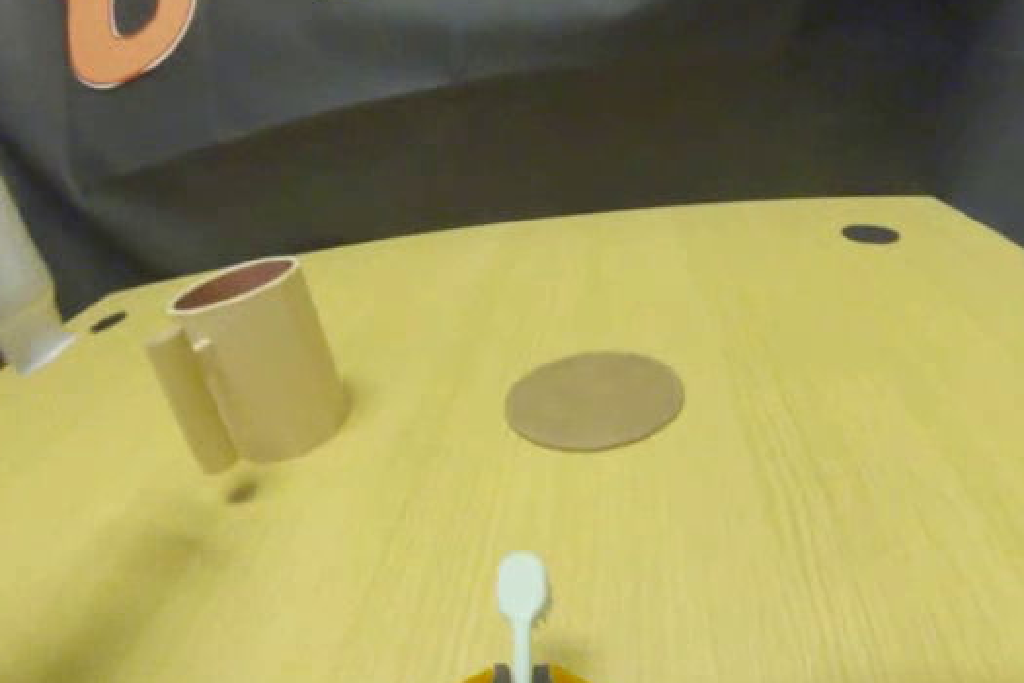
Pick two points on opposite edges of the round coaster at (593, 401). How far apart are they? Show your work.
True size: about 9.5 cm
Opposite edges: (506, 401), (681, 401)
Size in pixels = 681 - 506 = 175 px
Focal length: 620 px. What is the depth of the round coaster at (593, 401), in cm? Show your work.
Distance from the camera = focal length * true size / size in pixels = 620 * 9.5 / 175 = 33.7 cm
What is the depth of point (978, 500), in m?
0.22
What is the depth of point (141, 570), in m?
0.26
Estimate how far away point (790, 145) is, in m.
0.56
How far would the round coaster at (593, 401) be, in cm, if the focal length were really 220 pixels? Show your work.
Distance from the camera = focal length * true size / size in pixels = 220 * 9.5 / 175 = 11.9 cm
